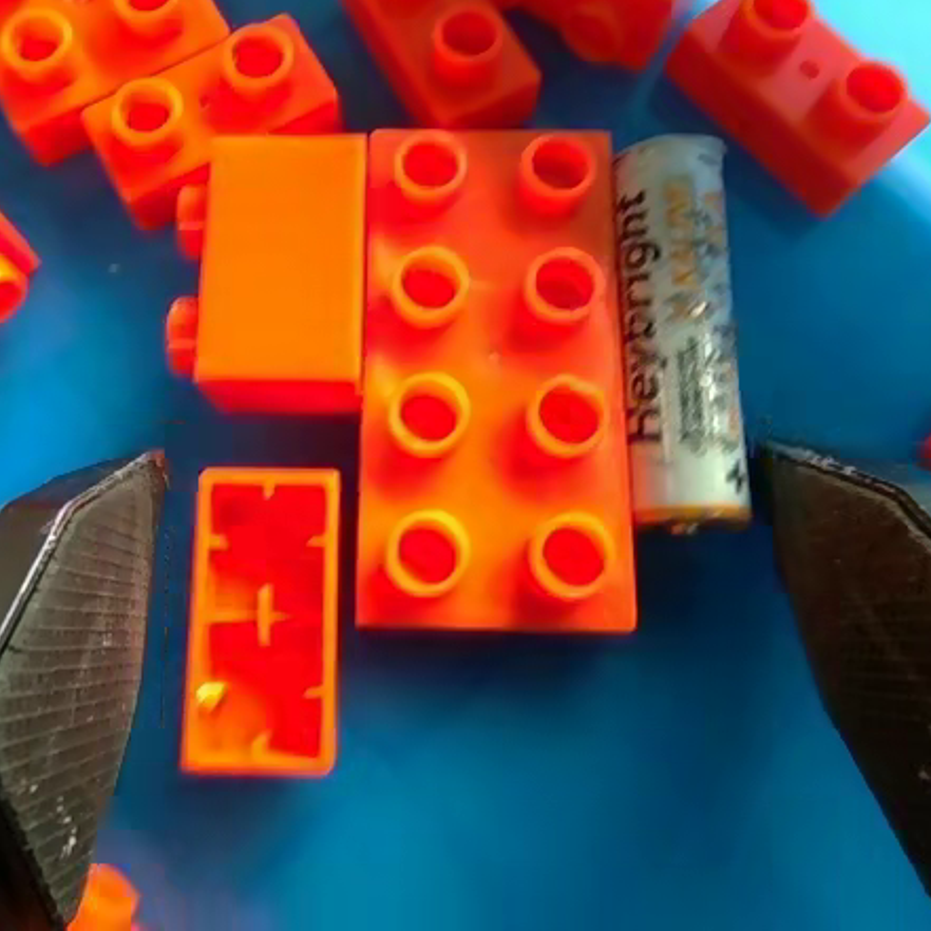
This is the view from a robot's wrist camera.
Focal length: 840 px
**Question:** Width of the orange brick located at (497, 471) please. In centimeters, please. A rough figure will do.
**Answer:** 3 cm.

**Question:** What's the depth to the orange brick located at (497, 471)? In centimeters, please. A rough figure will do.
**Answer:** 9 cm.

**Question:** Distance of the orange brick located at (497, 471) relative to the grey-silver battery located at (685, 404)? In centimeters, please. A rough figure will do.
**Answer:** 2 cm.

